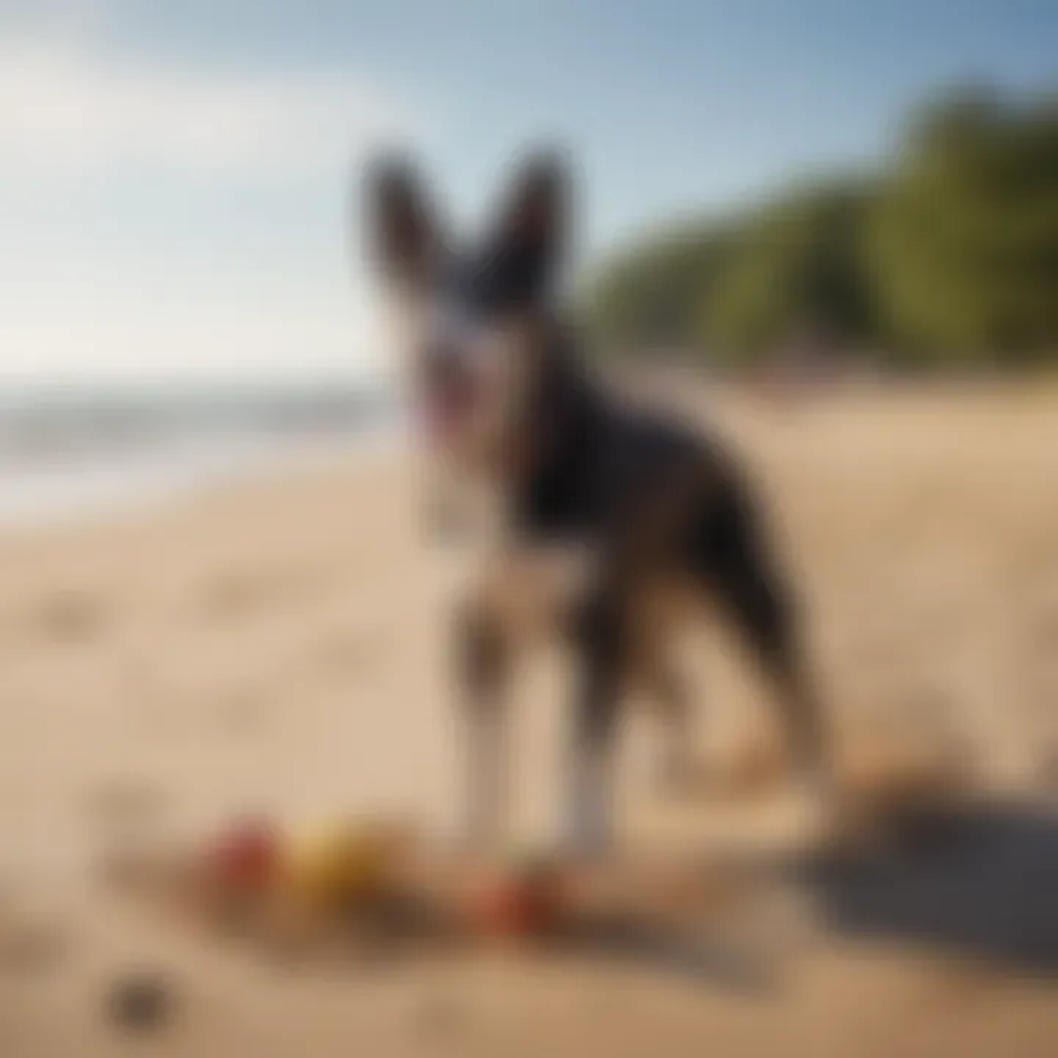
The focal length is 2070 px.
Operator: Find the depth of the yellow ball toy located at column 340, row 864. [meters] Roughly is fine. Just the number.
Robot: 1.43
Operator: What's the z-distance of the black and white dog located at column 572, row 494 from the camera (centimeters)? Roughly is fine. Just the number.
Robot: 143
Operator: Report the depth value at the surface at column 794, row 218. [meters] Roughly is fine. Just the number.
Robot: 1.49
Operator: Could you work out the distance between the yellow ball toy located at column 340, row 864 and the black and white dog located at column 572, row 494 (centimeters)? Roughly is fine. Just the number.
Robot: 30
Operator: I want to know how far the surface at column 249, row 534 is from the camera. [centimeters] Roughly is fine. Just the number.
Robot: 158
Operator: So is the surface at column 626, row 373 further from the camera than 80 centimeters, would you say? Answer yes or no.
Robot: Yes.
